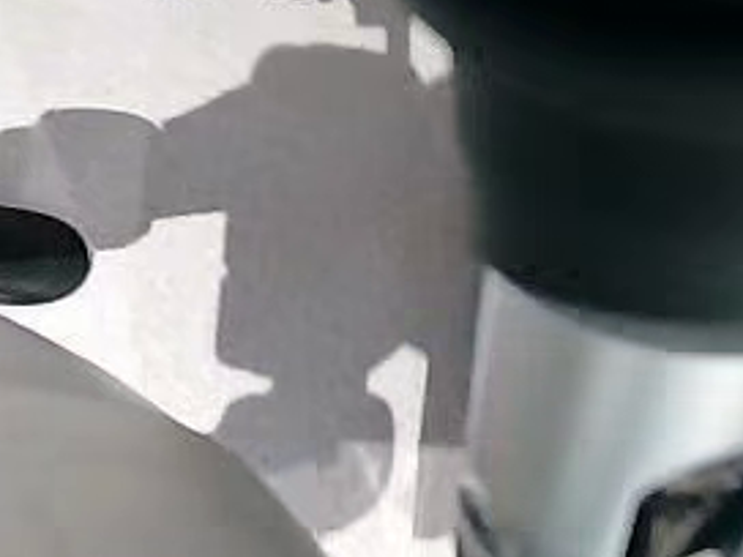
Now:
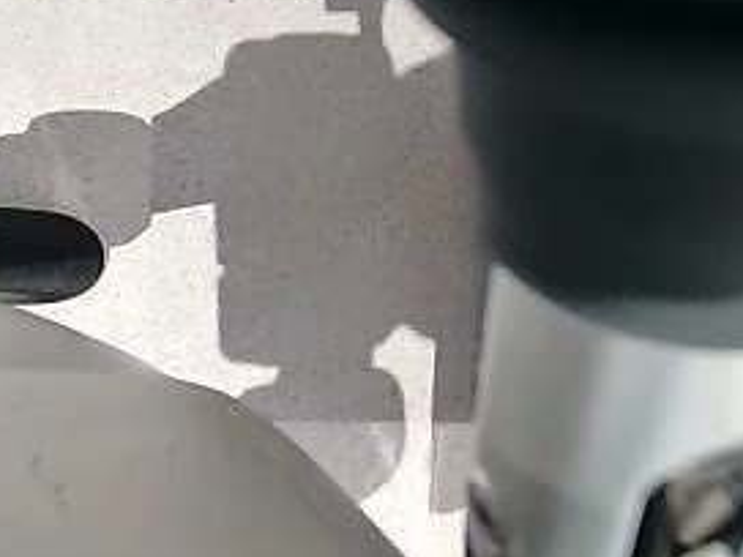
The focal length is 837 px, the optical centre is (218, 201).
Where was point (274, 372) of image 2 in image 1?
[266, 381]
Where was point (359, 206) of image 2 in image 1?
[355, 218]
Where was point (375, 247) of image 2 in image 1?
[370, 261]
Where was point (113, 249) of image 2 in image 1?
[99, 253]
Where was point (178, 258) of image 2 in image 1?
[169, 264]
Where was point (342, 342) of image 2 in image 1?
[335, 355]
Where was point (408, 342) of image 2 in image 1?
[400, 363]
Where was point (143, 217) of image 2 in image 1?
[135, 220]
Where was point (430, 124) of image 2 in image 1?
[432, 138]
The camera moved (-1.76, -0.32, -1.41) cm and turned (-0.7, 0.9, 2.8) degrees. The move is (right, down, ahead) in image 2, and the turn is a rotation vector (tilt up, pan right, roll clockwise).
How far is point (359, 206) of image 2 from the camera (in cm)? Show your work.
Match in image 1: (355, 218)
Lens distortion: small
With the camera's turn undone = (355, 218) rotated by (0.7, -0.9, -2.8) degrees = (342, 201)
Parallax in x = 342 - 359 = -17 px
Pixels from centre = 342 - 218 = 124 px
Depth = (focal length × move right - pixels from centre × move ahead) / parallax = (837 × (-1.76) - 124 × (-1.41)) / (-17) = (-1473.12 - (-174.84)) / (-17) = -1298.28 / (-17) = 76.4 cm
